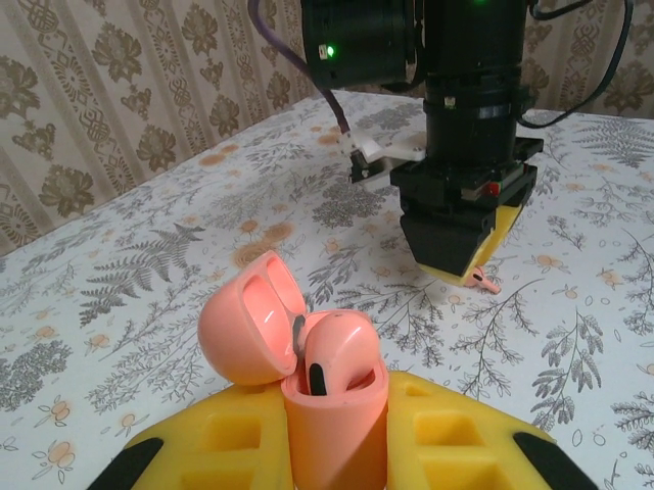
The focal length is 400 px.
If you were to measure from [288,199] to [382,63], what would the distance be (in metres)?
0.265

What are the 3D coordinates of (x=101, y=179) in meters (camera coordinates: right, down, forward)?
(-0.323, -0.094, 0.557)

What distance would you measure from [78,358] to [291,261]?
0.194m

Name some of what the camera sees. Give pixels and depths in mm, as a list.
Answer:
- case (332, 430): 69 mm

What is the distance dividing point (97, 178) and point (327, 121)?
0.361m

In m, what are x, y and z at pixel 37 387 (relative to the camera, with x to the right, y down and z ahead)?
(-0.222, 0.108, 0.299)

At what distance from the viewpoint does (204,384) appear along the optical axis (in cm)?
28.4

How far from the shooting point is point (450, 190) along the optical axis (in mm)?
244

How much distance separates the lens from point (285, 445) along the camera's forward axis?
0.063 meters

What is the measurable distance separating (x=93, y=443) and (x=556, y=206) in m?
0.444

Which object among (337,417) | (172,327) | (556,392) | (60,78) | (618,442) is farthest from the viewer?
(60,78)

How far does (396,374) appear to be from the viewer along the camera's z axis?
0.278 ft

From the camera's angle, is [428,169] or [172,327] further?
[172,327]

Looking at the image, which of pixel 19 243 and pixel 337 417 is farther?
pixel 19 243

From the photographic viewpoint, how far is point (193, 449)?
0.061 meters

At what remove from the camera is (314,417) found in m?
0.069

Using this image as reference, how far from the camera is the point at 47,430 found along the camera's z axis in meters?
0.269

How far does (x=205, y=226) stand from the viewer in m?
0.455
